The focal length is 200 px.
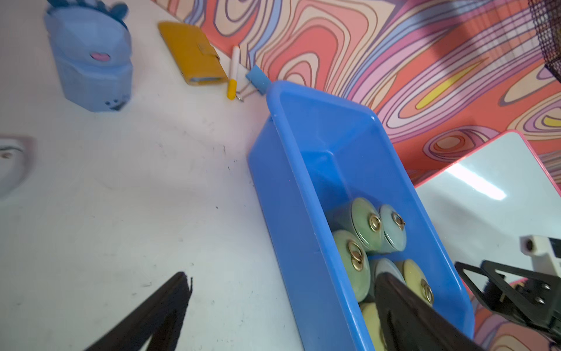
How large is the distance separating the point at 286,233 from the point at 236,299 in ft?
0.31

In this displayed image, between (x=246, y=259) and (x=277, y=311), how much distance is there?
75 mm

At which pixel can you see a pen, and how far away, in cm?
(234, 69), 38.0 cm

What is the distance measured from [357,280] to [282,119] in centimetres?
19.5

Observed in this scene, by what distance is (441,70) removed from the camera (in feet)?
1.44

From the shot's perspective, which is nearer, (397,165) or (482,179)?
(397,165)

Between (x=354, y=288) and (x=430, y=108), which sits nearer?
(x=354, y=288)

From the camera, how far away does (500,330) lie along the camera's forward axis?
1.829 feet

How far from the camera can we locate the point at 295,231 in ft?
0.78

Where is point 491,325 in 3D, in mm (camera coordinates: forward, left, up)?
(574, -617, -420)

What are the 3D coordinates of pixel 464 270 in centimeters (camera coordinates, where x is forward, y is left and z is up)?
(39.2, -36.6, -18.3)

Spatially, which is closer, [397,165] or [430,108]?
[397,165]

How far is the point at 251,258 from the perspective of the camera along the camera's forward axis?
0.27 m

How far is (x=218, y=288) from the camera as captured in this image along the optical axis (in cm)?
22.8

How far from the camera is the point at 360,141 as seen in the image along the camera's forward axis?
0.43 m

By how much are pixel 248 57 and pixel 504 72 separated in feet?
1.87

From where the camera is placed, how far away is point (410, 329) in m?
0.07

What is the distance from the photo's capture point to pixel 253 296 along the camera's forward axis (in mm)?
248

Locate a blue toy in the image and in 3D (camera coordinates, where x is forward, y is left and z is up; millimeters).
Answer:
(91, 60), at (178, 174, 95)
